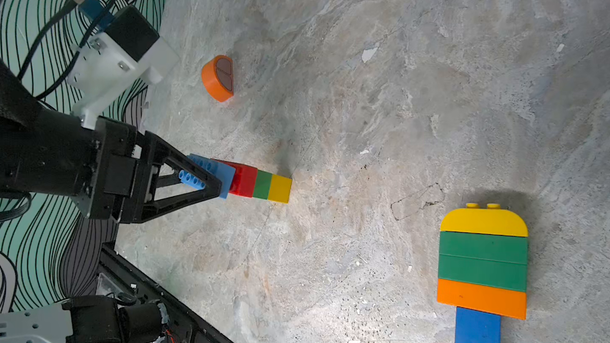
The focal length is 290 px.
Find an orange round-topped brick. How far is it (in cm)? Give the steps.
Position in the image: (217, 78)
Opposite edges: (201, 78), (233, 78)
Span in pixels = 233 - 201 = 32 px
Real span: about 5.0 cm
Depth = focal length * real span / span in pixels = 290 * 5.0 / 32 = 45.3 cm
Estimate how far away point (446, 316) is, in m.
0.271
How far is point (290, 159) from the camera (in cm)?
39.7
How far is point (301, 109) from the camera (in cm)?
39.5
